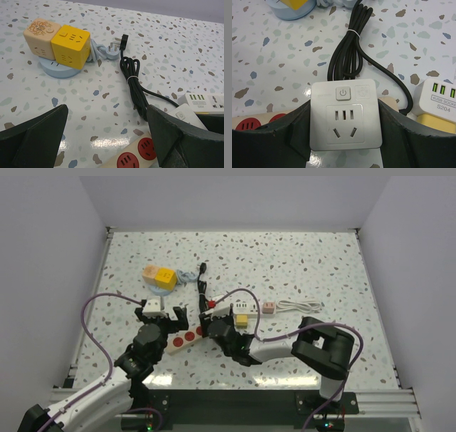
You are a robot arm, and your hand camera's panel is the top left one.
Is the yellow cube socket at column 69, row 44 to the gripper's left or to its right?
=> I'm going with left.
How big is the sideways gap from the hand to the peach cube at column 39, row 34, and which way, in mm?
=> Roughly 132 mm left.
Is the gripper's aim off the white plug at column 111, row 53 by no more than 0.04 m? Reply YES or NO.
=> NO.
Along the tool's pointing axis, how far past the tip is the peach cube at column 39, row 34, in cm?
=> The peach cube at column 39, row 34: 16 cm.
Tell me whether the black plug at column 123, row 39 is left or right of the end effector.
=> Right for the black plug at column 123, row 39.
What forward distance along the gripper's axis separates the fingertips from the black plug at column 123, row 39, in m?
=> I'd say 0.26 m.
